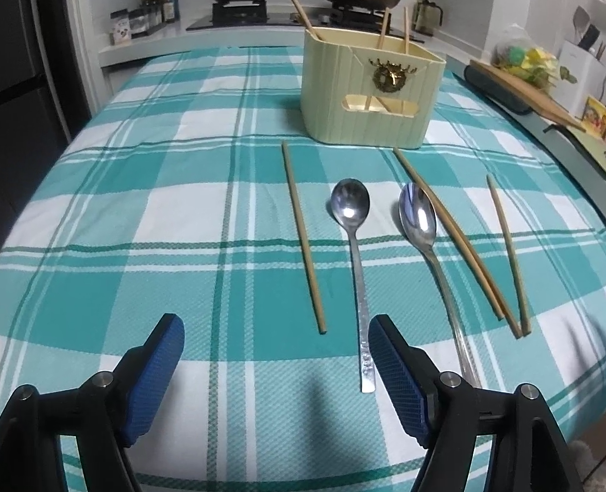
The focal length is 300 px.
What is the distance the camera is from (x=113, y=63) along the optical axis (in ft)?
1.949

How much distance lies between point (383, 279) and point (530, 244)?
0.670 feet

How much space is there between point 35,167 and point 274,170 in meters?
0.995

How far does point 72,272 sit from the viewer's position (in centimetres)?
19.5

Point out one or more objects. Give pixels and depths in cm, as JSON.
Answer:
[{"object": "small spoon", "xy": [351, 229], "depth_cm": 25.3}, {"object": "single chopstick", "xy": [304, 237], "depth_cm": 23.9}, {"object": "larger spoon", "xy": [422, 229], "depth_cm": 24.2}, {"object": "teal plaid cloth", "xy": [130, 209], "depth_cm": 24.8}, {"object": "cream utensil holder", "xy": [368, 89], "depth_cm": 29.3}]

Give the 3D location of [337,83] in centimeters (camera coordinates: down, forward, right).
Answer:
(-17.4, 28.7, 4.1)

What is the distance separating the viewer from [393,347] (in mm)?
96

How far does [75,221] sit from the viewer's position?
0.232 meters

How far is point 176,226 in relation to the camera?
0.786 ft

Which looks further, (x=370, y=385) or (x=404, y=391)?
(x=370, y=385)

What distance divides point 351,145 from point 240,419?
31.6 centimetres

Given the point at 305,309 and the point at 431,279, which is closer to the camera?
the point at 305,309

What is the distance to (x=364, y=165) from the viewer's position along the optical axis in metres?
0.320

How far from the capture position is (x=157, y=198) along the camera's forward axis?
260 millimetres

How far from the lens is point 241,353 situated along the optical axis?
0.175 metres

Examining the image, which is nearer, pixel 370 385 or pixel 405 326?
pixel 370 385

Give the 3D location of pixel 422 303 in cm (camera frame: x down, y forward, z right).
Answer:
(4.3, 21.0, 9.0)

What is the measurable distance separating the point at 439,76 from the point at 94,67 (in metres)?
0.829
